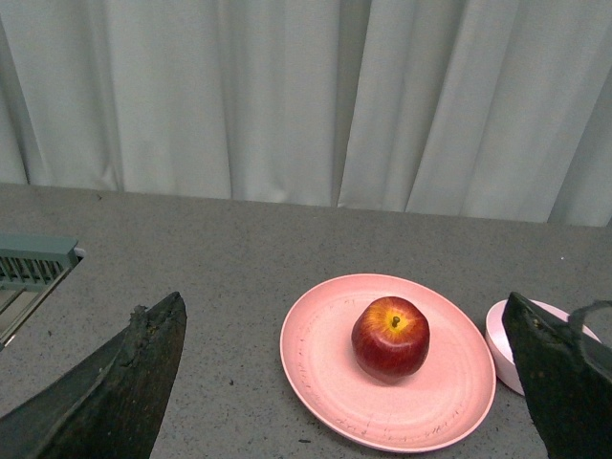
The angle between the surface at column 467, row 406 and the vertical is 60°.
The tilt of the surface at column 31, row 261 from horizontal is 87°.
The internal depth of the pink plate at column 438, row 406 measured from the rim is 2.3 centimetres.
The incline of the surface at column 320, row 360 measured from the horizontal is 4°.
